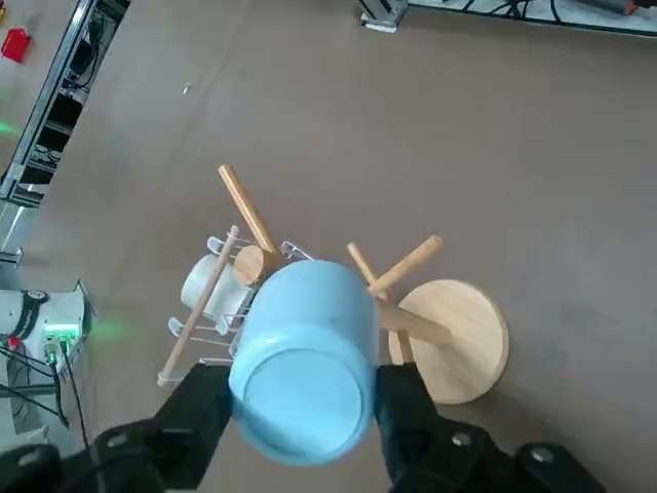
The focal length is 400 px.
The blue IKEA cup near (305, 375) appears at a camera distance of twelve centimetres.
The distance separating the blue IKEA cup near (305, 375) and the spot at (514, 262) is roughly forty-two centimetres.
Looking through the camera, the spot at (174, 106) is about one hundred six centimetres away.
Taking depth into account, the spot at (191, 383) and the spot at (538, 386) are forty-two centimetres apart.
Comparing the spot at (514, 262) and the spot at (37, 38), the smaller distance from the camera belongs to the spot at (514, 262).
